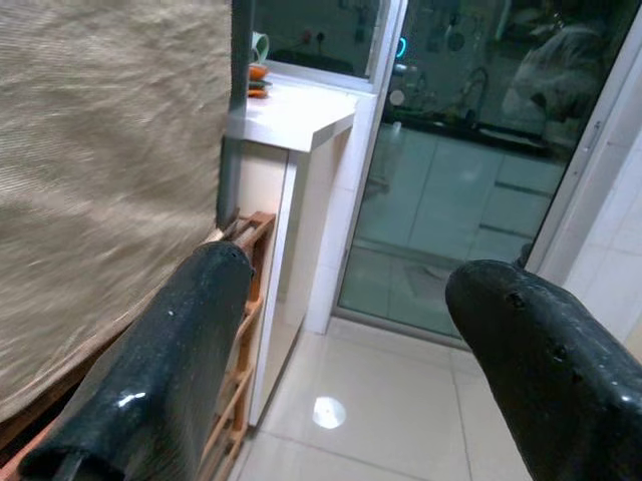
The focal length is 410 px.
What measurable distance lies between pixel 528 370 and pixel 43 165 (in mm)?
264

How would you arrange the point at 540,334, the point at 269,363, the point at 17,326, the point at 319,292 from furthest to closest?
1. the point at 319,292
2. the point at 269,363
3. the point at 17,326
4. the point at 540,334

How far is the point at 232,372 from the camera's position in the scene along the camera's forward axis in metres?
0.786

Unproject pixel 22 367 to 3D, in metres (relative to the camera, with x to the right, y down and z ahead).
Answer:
(-0.187, 0.081, 0.258)

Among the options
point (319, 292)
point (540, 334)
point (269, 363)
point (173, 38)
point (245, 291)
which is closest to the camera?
point (540, 334)

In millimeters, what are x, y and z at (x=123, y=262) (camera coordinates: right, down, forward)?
(-154, 18, 322)

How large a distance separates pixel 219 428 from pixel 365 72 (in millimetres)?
902

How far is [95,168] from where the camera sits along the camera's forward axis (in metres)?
0.274

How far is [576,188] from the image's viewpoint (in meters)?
1.047

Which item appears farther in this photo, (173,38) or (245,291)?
(173,38)

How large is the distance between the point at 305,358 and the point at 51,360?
0.940 meters

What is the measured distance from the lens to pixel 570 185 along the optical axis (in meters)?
1.063

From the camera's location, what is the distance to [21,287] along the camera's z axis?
0.242 meters

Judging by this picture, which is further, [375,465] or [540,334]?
[375,465]

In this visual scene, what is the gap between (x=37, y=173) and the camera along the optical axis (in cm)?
23.3

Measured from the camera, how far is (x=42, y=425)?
29.5cm

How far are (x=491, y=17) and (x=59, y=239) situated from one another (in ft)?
3.813

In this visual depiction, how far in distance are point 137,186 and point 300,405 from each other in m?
0.850

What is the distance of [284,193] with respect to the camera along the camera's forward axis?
2.271 feet

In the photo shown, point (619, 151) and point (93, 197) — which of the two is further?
point (619, 151)

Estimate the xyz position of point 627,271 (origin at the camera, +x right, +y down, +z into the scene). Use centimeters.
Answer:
(76.2, 7.9, 99.9)

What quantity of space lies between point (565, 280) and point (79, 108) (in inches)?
44.44

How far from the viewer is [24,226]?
23.2cm
